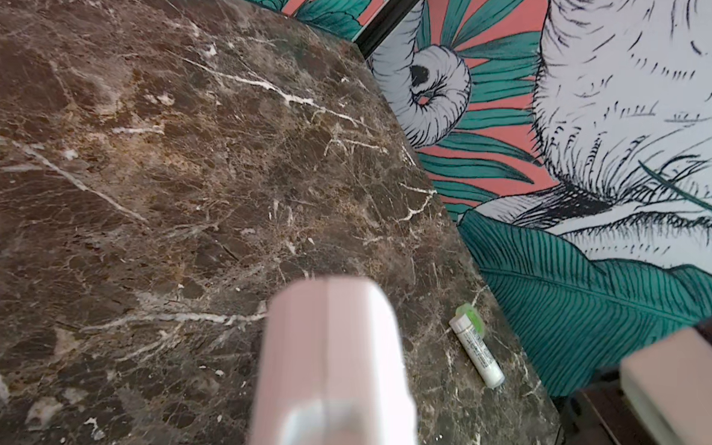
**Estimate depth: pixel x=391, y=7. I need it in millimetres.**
Pixel x=391, y=7 sits about 787 mm away.

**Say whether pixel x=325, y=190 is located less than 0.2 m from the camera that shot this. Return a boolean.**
false

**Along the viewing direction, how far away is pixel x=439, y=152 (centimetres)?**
Approximately 78.7 cm.

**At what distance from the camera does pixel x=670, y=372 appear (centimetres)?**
Close to 10.5 cm.

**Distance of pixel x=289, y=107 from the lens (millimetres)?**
I'd say 510 mm.

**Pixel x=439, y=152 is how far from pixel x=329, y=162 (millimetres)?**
Roughly 337 mm.

